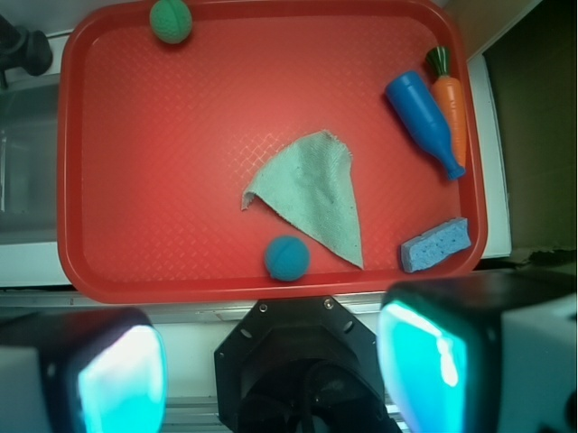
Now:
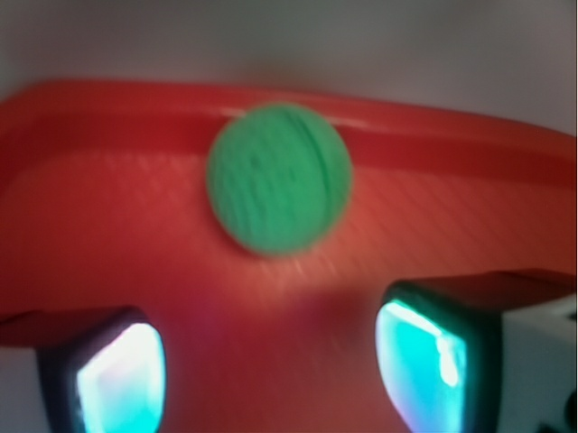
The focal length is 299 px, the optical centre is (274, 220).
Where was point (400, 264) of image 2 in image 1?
[231, 47]
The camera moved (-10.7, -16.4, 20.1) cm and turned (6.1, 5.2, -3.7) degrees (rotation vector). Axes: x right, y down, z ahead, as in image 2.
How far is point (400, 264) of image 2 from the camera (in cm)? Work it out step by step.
Same point in image 1: (231, 47)
Lens distortion: too large to triangulate
Depth ≈ 10.8 cm
